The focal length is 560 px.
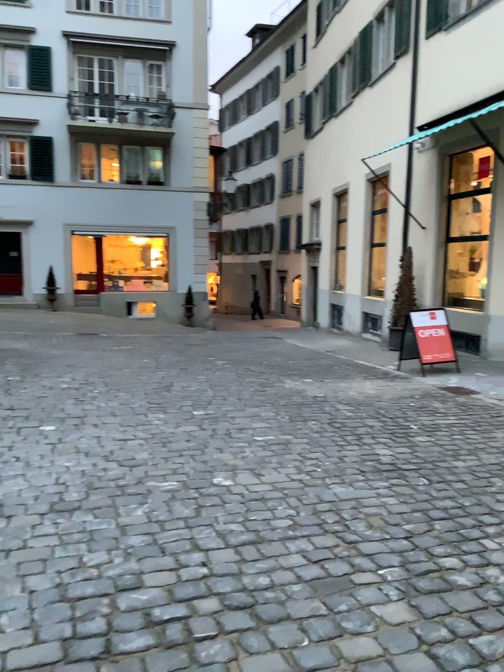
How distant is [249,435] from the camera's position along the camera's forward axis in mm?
4527

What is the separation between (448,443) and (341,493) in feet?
5.00

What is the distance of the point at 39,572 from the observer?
7.65 ft

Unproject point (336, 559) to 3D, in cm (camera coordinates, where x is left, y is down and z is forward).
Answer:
(-39, 106, 256)

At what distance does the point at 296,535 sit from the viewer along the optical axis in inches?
110

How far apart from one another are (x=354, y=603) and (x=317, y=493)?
115 centimetres

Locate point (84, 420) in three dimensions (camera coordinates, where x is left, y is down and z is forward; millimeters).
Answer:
(1408, 771, 4707)

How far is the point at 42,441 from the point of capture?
13.4ft

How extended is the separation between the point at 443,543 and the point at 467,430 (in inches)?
90.4

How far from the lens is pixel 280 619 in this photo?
2.10m

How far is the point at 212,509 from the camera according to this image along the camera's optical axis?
3.07 metres

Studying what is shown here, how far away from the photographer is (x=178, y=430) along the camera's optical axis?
457cm

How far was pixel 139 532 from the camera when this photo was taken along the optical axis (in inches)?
108

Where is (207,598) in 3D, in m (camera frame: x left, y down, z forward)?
(0.17, 1.06, 2.20)

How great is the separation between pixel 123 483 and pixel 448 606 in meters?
1.95

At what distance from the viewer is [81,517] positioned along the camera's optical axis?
2881 millimetres
